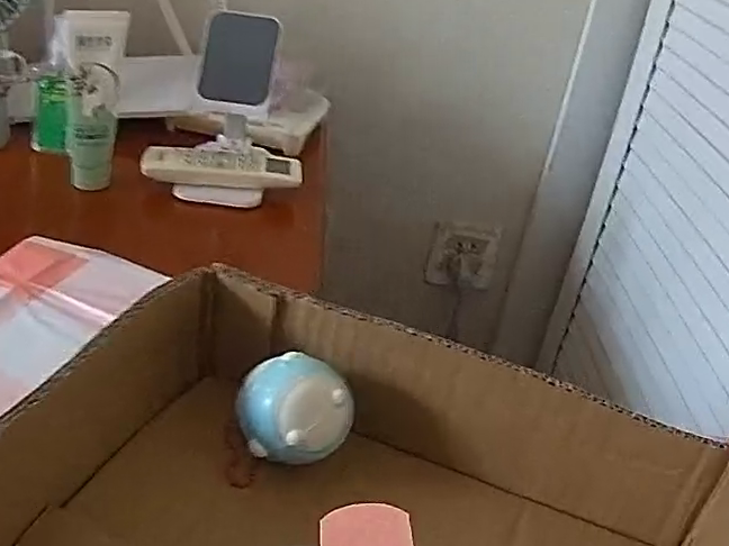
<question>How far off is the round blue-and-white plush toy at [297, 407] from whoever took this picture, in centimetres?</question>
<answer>Approx. 32.9 cm</answer>
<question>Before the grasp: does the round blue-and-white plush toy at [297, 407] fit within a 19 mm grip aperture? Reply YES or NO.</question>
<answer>NO</answer>
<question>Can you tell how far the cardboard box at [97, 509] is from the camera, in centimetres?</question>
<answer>Approx. 31.7 cm</answer>
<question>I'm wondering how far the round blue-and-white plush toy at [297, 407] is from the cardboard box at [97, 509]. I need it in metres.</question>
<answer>Approx. 0.090 m</answer>
